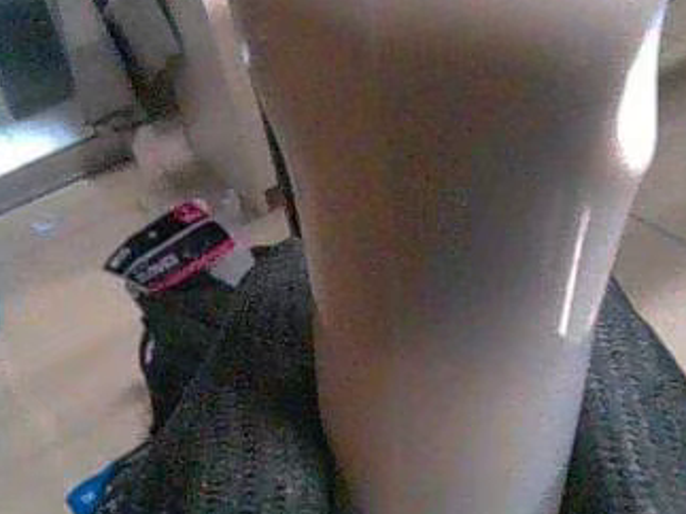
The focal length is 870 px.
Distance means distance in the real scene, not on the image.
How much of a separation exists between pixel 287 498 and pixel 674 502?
0.026m

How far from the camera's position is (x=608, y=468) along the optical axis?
6.2cm

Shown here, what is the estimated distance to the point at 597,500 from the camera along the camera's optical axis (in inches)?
2.43

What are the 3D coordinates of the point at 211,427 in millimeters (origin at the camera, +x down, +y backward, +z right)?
(13, -64, -10)

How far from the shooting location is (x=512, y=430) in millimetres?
59

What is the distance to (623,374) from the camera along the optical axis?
6.7cm

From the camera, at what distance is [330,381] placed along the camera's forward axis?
62 millimetres

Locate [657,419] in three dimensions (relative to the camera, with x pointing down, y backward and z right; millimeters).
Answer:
(12, -64, 23)

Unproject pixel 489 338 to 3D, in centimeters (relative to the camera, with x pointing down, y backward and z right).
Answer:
(0.5, -5.5, 0.9)

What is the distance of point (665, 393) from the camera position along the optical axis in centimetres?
6.6

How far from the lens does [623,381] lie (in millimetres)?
66

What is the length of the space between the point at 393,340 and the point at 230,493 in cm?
1.5

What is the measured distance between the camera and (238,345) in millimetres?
71

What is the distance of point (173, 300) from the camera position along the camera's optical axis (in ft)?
2.973
